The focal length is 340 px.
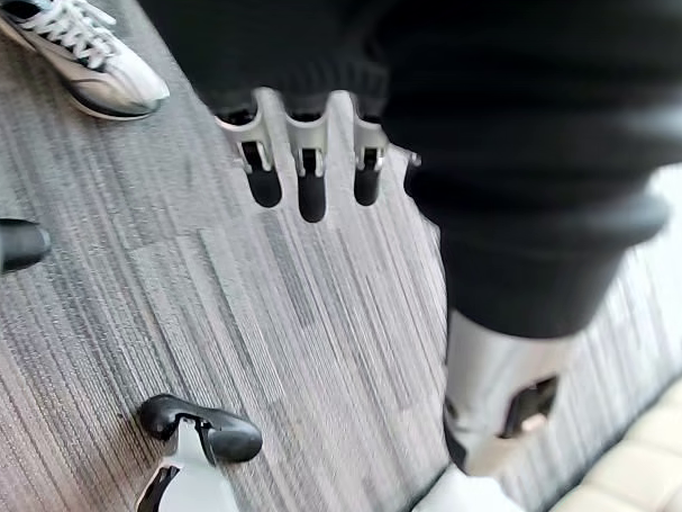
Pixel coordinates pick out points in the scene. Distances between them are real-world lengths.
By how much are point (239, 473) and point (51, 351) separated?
0.347 meters

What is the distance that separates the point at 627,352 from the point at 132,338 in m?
1.361

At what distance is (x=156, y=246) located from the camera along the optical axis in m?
0.539

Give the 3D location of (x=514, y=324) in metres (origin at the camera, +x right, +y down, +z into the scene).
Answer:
(0.032, 0.013, 0.062)

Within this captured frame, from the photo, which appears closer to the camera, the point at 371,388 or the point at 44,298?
the point at 44,298

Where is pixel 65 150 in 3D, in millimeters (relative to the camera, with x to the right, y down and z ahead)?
(-388, -148, 494)

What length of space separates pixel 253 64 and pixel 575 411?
122.4 centimetres

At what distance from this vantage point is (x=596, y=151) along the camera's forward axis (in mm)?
47

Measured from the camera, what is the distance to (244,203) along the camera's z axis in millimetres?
598

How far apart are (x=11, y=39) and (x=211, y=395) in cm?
57.2

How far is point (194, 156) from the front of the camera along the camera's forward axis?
0.566 meters

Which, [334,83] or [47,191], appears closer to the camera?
[334,83]

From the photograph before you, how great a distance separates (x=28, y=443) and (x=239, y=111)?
0.609 metres

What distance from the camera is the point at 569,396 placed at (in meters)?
0.948

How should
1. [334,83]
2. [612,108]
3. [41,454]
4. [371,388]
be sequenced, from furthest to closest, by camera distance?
[371,388] → [41,454] → [334,83] → [612,108]

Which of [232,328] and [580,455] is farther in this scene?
[580,455]

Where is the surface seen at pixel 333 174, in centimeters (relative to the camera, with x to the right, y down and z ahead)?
(-1.5, -16.0, 67.6)

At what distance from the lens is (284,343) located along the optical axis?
619 millimetres

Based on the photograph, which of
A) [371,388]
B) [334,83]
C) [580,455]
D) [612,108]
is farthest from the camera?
[580,455]

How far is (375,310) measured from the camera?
0.708 m

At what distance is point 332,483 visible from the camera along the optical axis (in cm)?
64.9

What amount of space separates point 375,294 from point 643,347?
1.027 m

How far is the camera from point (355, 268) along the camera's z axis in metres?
0.690
